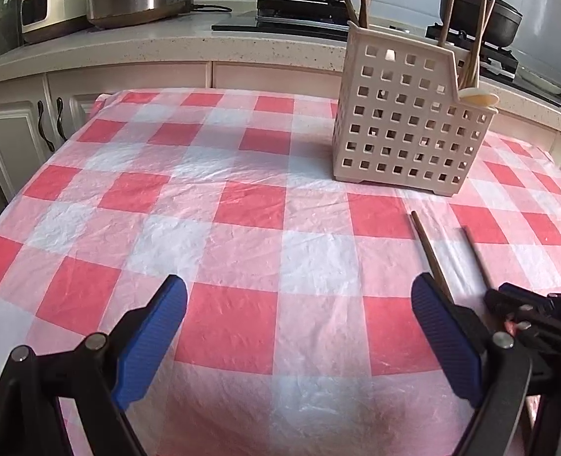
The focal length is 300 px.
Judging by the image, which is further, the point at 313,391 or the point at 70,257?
the point at 70,257

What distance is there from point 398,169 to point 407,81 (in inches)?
3.52

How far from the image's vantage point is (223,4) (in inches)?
30.65

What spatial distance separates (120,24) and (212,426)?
0.782 meters

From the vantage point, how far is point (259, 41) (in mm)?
387

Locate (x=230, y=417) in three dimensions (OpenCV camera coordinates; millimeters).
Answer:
(-27, 100, 137)

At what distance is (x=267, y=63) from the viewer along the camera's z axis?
408 mm

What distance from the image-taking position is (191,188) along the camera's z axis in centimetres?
26.7

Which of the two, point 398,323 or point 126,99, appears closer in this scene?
point 398,323

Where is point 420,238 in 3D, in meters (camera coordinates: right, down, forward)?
(0.119, 0.011, 0.241)

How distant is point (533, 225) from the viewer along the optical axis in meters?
0.267

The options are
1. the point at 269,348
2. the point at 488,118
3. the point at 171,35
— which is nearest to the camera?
the point at 269,348

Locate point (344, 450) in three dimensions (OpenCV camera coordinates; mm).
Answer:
(30, 117, 125)

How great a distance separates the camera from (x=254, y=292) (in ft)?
0.645

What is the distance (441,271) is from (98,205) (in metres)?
0.296

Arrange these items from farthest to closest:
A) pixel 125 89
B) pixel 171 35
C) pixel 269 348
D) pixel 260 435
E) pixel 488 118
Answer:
pixel 125 89, pixel 171 35, pixel 488 118, pixel 269 348, pixel 260 435

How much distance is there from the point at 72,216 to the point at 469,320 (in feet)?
0.946

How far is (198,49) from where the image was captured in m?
0.398

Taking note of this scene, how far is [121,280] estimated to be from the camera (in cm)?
19.1

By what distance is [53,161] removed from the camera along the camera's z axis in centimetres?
28.6

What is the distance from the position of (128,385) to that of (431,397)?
161mm

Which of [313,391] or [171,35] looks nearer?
[313,391]

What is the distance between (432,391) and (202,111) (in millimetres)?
407
